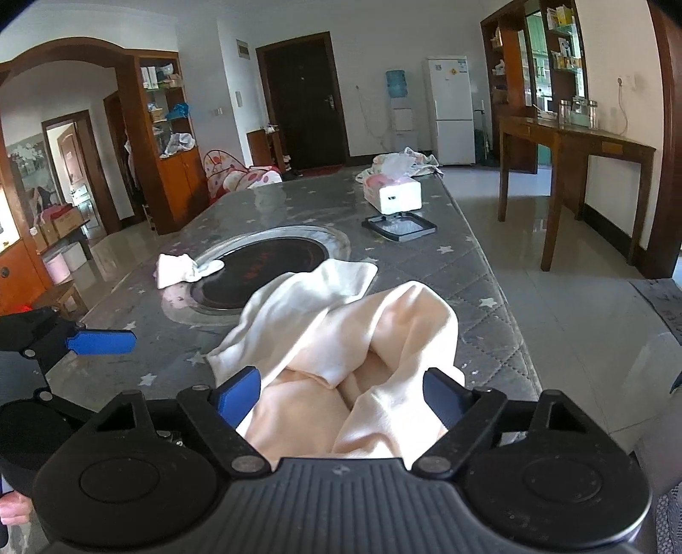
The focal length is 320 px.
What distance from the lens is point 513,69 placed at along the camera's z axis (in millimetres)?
2630

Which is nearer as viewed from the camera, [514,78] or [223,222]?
[223,222]

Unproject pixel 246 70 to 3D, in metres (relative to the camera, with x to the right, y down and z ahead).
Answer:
(-1.251, -2.984, 3.308)

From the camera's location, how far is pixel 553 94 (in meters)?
1.939

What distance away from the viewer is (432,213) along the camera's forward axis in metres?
0.573

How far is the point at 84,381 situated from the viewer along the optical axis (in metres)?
0.311

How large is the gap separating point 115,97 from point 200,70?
60.90 inches

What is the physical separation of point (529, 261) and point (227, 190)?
294.7 centimetres

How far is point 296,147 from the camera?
4214mm

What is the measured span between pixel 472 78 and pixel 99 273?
16.622 feet

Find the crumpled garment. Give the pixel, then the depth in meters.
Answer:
(341, 324), 0.280 meters

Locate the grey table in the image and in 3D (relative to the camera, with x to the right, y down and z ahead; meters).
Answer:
(468,273), at (0.165, -0.028, 0.386)

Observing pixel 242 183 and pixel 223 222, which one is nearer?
pixel 223 222

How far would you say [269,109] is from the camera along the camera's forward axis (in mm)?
3887

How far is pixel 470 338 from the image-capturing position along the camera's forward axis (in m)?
0.292

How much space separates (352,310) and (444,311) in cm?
8.2

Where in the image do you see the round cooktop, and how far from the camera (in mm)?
(264, 264), 506 mm

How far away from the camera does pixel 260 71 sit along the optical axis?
3.559 m

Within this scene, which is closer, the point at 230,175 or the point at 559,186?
the point at 559,186

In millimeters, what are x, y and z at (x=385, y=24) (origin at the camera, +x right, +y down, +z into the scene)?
(586, -3554, 3002)
